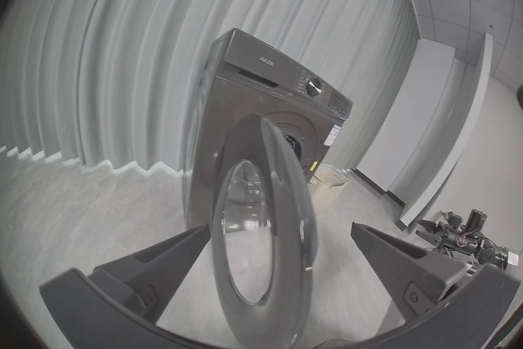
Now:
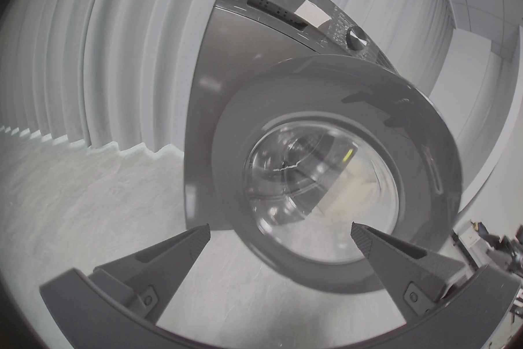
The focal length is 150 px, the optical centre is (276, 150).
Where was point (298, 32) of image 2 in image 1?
[272, 90]
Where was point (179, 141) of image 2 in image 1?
[171, 159]
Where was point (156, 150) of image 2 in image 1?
[148, 168]
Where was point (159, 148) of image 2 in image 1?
[150, 166]
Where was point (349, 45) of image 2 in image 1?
[308, 92]
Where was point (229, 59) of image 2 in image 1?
[227, 112]
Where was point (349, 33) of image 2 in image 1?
[309, 83]
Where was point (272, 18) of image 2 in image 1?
[255, 83]
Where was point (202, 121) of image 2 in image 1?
[207, 153]
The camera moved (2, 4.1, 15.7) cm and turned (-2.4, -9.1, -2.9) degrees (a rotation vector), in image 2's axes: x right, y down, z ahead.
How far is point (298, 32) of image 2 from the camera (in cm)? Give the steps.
In image 1: (272, 90)
Lens distortion: too large to triangulate
Depth by eye ≈ 24.1 cm
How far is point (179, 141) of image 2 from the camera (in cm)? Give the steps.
In image 1: (171, 159)
Lens distortion: too large to triangulate
Depth by eye ≈ 80.0 cm
